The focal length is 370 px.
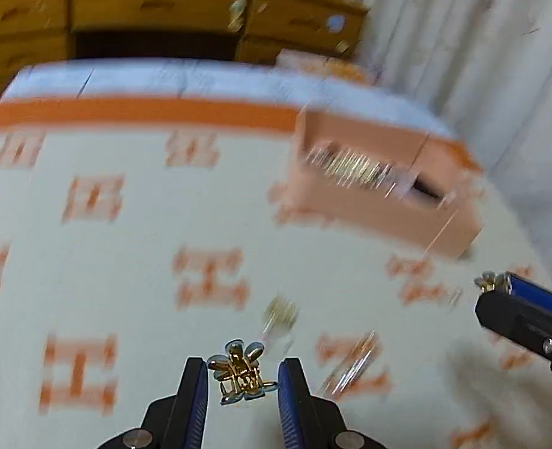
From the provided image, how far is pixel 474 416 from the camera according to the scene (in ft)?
0.725

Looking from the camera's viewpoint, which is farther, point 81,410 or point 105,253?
point 105,253

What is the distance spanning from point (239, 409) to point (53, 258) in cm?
16.4

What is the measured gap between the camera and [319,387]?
0.212 m

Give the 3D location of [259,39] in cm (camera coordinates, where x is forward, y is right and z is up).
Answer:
(98.8, -3.6, 54.5)

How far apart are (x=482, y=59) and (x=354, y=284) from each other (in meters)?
0.595

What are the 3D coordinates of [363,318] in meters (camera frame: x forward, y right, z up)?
(0.257, 0.064, -0.067)

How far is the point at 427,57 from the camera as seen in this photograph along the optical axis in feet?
2.548

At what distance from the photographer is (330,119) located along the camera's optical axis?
0.385 meters

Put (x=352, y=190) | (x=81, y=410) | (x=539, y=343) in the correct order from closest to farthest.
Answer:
1. (x=539, y=343)
2. (x=81, y=410)
3. (x=352, y=190)

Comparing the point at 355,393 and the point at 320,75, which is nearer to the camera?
the point at 355,393

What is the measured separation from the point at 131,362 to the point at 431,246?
0.270m

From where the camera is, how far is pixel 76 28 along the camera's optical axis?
2.755ft

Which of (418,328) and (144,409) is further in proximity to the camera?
(418,328)

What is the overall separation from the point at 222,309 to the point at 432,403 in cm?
16.3

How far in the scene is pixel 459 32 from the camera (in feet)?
2.196

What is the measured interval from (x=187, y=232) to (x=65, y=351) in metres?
0.125

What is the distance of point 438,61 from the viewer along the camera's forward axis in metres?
0.742

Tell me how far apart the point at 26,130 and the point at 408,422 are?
1.430ft

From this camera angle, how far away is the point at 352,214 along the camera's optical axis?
1.021 feet

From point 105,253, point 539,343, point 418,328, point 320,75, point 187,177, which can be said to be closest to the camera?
point 539,343

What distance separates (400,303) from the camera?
277 millimetres

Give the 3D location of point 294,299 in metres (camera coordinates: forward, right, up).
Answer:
(0.254, 0.013, -0.052)
